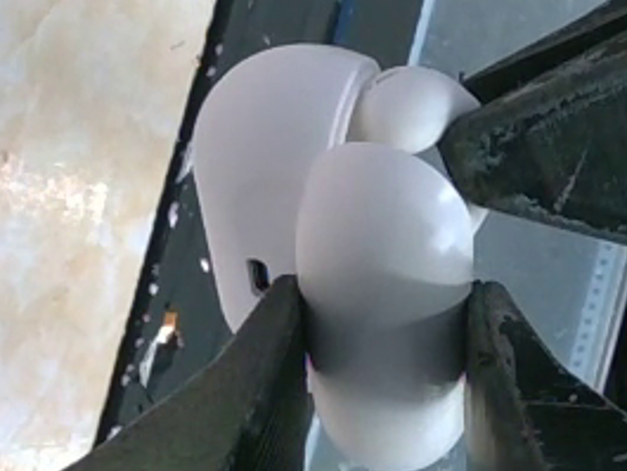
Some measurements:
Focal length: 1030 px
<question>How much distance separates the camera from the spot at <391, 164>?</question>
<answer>roughly 12.8 cm</answer>
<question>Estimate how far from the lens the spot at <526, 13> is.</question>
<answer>roughly 51.5 cm</answer>
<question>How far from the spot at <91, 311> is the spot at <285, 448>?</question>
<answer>roughly 21.2 cm</answer>
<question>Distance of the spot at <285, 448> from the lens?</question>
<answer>roughly 10.6 cm</answer>
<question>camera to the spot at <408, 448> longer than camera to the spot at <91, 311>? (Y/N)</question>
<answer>N</answer>
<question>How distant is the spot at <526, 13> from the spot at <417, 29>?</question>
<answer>roughly 11.6 cm</answer>
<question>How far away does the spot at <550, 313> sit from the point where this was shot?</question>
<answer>roughly 66.5 cm</answer>
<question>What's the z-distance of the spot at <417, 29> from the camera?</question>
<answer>roughly 42.3 cm</answer>
